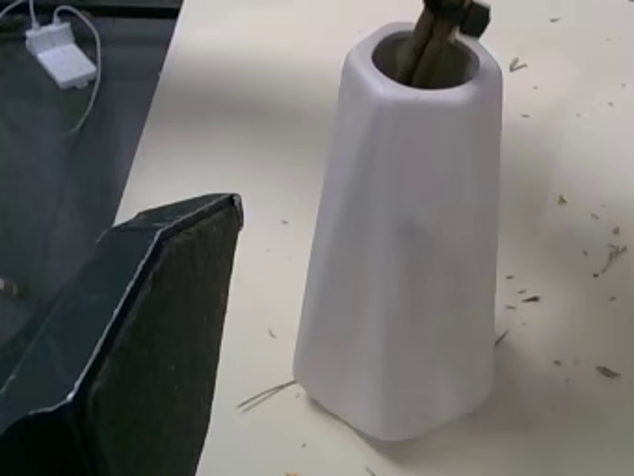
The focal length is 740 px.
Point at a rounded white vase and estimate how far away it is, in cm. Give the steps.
Location: (398, 311)
Edges: (318, 220), (496, 248)
Span in the image = √((496 − 318)² + (248 − 220)²) = 180 px
True span ≈ 5.5 cm
Distance = focal length × true span / span in the image = 740 × 5.5 / 180 = 22.6 cm
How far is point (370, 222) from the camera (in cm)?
21.0
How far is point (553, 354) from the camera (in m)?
0.292
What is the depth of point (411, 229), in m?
0.208
